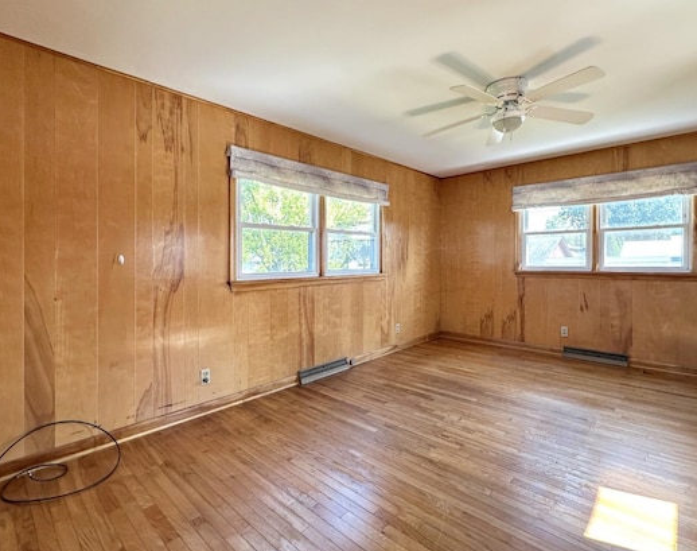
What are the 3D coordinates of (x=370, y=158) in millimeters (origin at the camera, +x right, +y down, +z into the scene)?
(301, -1467, 4497)

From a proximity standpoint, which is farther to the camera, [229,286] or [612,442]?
[229,286]

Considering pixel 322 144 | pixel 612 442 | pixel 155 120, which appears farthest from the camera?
pixel 322 144

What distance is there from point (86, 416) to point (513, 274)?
15.6ft

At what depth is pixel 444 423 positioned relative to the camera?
2.71m

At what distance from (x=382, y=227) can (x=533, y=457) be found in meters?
3.15

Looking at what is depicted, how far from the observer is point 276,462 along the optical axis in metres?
2.28

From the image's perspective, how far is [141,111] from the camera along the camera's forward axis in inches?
106

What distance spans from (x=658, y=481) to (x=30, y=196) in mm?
4004

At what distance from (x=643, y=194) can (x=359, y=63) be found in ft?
11.4

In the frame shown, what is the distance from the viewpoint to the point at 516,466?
6.91 feet

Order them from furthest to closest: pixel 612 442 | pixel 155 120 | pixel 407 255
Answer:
pixel 407 255 → pixel 155 120 → pixel 612 442

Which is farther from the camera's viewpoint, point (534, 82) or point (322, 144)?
point (322, 144)

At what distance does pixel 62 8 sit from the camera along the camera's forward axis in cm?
195

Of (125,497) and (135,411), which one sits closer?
(125,497)

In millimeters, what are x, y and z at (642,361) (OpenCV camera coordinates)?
(3352, 978, 3836)

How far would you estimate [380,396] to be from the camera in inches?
130

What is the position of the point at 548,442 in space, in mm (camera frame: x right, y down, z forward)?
(1383, 1147, 2370)

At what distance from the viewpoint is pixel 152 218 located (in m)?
2.75

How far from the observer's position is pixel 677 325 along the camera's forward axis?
3.63m

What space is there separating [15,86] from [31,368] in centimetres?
165

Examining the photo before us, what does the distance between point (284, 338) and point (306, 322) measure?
0.98 ft

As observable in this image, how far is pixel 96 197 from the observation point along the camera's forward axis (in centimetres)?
250
